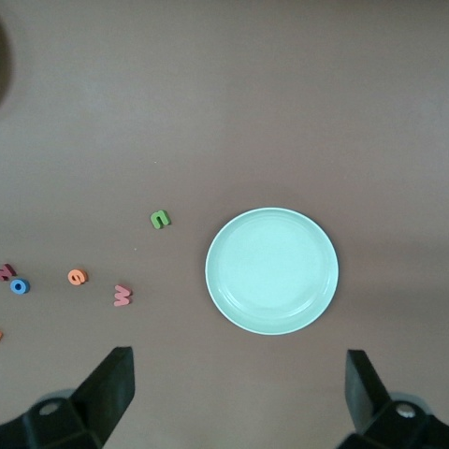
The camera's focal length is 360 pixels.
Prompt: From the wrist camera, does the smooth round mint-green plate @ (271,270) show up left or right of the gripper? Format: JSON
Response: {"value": "right"}

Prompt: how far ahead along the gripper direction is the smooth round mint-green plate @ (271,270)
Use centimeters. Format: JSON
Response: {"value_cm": 39.3}

